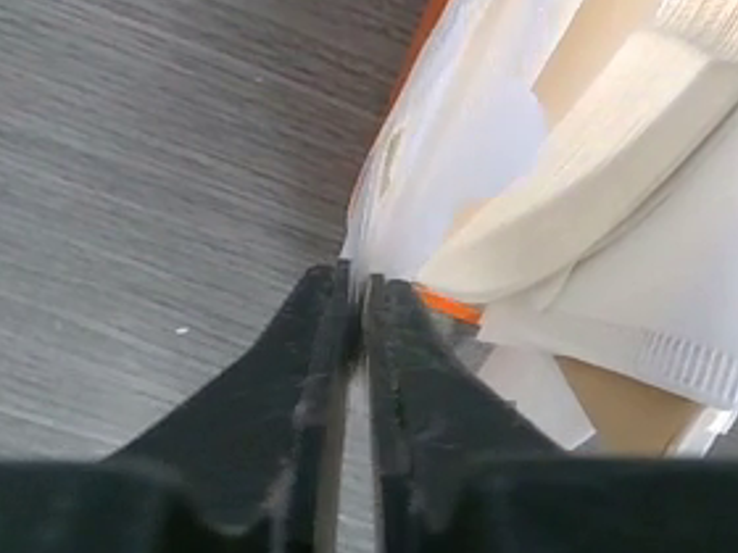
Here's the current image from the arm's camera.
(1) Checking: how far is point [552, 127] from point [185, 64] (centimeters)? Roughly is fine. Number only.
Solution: 11
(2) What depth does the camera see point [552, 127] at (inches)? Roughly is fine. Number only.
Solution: 7
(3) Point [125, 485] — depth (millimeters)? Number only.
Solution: 41
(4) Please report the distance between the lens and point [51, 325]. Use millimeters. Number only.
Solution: 250
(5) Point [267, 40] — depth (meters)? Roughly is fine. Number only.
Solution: 0.25
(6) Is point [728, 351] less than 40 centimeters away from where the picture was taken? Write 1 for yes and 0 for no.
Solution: 1
